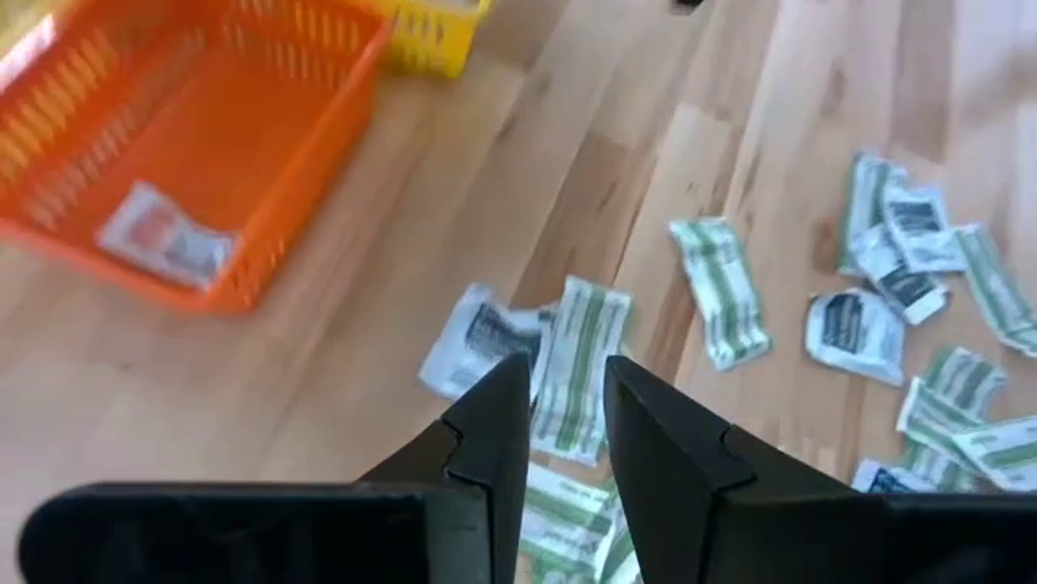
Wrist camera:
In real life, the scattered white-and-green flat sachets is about 8 cm long.
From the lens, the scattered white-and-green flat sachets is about 27 cm away.
